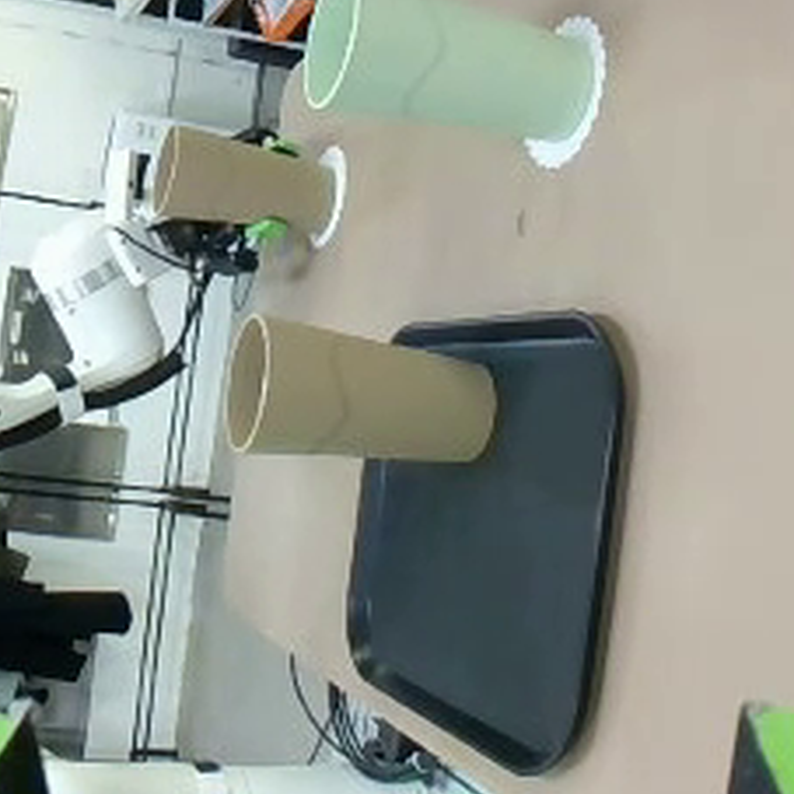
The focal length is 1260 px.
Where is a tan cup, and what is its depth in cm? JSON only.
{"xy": [309, 393], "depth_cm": 74.2}
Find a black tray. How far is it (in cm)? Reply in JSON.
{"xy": [480, 561], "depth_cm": 78.9}
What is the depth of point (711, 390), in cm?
59.3
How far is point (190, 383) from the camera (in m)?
4.733
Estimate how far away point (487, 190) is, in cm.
85.7
